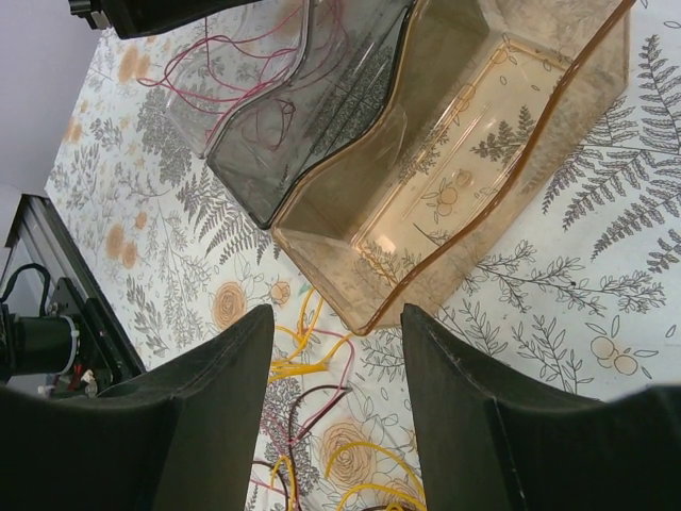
Question: Say the depth of the point at (x=409, y=143).
Answer: 24.5 centimeters

Question: Say the depth of the point at (x=450, y=261).
Answer: 22.5 centimeters

Question: Say the depth of the point at (x=490, y=101).
Answer: 22.6 centimeters

Question: Say the depth of the point at (x=410, y=155).
Answer: 25.0 centimeters

Question: Say the depth of the point at (x=553, y=102).
Answer: 14.8 centimeters

